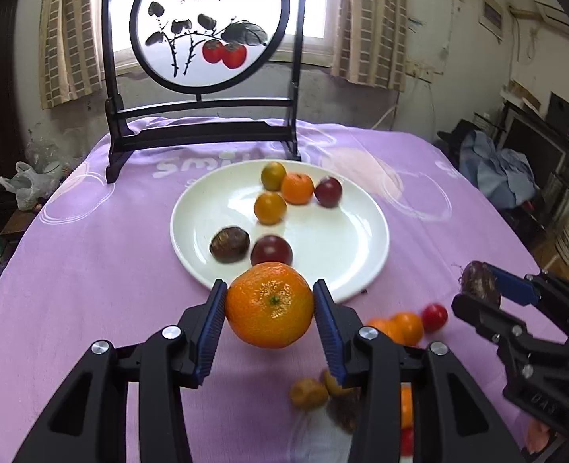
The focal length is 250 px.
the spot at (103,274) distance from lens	22 cm.
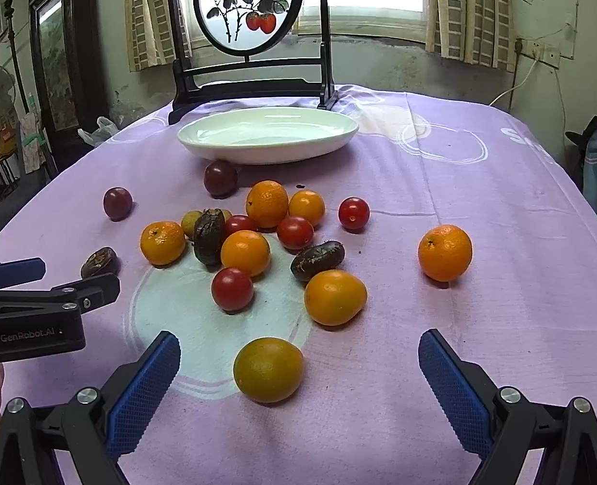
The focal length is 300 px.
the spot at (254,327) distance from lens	20 cm.
